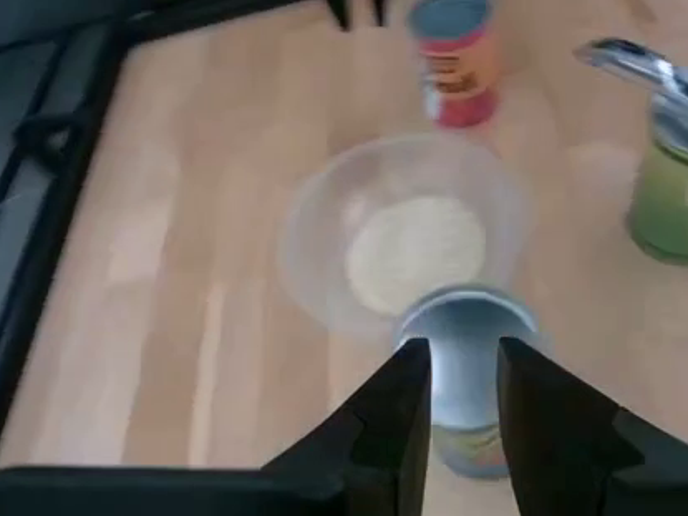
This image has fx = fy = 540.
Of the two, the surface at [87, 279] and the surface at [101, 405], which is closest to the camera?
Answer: The surface at [101, 405].
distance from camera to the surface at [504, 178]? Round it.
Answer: Approx. 0.33 m.
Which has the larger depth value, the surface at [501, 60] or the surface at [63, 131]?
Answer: The surface at [63, 131].
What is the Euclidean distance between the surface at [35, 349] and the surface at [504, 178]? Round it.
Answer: Approx. 0.38 m.
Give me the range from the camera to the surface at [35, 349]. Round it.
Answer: Approx. 0.45 m.
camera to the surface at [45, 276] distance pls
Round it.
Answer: Approx. 0.48 m.
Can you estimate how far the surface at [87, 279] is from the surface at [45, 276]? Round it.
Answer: Approx. 0.04 m.
